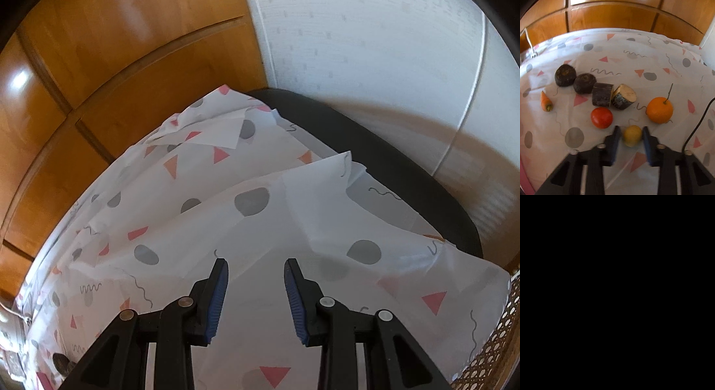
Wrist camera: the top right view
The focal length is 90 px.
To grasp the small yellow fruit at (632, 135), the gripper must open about 2.3 centimetres.
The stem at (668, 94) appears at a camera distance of 17.4 centimetres.
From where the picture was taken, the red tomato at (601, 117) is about 10.9 centimetres away.
